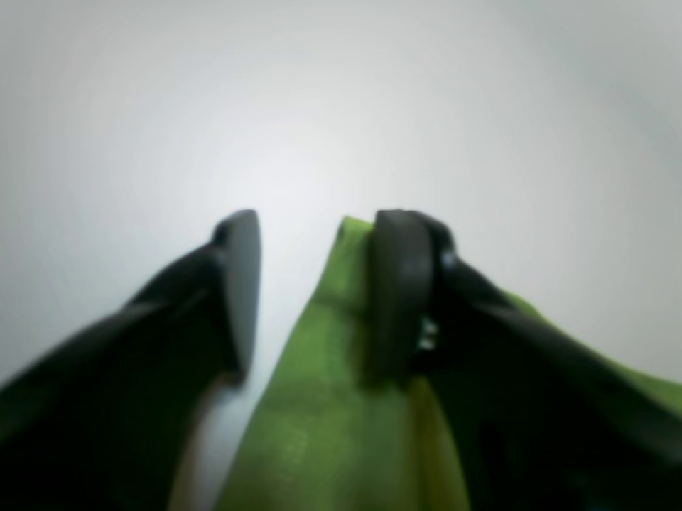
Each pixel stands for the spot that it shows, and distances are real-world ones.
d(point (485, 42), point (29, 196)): 177 mm
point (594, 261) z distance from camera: 141 mm
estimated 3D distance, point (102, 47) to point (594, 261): 189 mm
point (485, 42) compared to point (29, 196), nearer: Point (29, 196)
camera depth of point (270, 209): 125 mm
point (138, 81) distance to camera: 129 mm
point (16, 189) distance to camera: 112 mm
